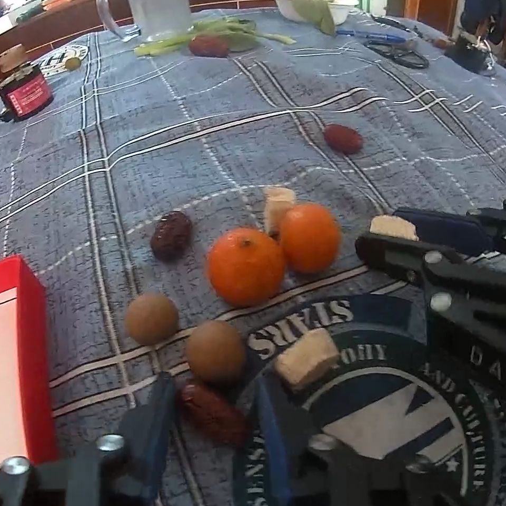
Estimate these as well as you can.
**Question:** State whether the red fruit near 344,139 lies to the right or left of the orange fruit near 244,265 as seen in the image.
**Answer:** right

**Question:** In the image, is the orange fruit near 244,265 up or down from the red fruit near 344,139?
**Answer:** down

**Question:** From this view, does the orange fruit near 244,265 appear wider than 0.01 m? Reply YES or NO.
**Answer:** YES

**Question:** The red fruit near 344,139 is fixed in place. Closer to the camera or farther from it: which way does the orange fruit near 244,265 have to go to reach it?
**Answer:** farther

